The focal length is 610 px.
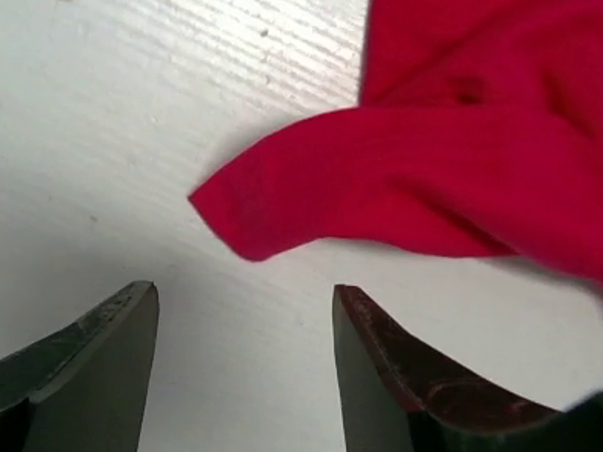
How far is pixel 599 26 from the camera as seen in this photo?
233 mm

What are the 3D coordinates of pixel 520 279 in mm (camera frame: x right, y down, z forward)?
(93, 23, 263)

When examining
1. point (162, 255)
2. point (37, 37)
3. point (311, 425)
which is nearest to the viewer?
point (37, 37)

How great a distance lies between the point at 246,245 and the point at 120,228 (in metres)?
0.048

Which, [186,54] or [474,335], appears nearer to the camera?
[186,54]

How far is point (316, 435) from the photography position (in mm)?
255

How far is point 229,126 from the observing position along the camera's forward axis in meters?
0.224

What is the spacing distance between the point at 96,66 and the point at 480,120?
0.140 meters

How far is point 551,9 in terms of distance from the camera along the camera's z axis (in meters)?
0.229

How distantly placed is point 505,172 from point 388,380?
153 mm

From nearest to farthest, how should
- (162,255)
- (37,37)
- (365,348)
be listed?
(365,348) → (37,37) → (162,255)

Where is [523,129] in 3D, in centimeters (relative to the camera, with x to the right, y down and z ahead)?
(8.2, -3.5, 22.8)

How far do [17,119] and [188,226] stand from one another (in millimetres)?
72

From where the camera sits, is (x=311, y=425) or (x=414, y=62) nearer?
(x=414, y=62)

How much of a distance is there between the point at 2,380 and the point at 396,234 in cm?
16.0

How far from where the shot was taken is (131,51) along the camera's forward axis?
0.211 meters

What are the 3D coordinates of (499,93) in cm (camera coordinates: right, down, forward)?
(7.3, -4.9, 22.8)

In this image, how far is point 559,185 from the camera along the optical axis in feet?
0.743

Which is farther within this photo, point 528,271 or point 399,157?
point 528,271

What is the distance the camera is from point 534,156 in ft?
0.746

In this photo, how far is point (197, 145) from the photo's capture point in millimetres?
222

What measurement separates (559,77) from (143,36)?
0.155 meters

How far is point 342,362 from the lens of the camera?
0.132m
